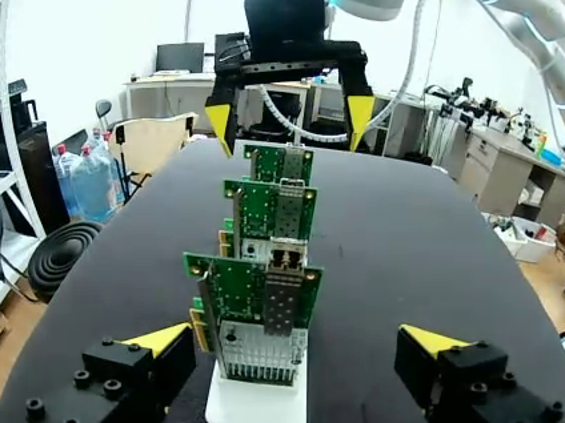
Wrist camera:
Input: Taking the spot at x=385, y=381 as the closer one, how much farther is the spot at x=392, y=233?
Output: 0.203 meters.
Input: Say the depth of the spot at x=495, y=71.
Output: 2.127 meters.
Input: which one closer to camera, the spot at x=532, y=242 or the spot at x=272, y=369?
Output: The spot at x=272, y=369.
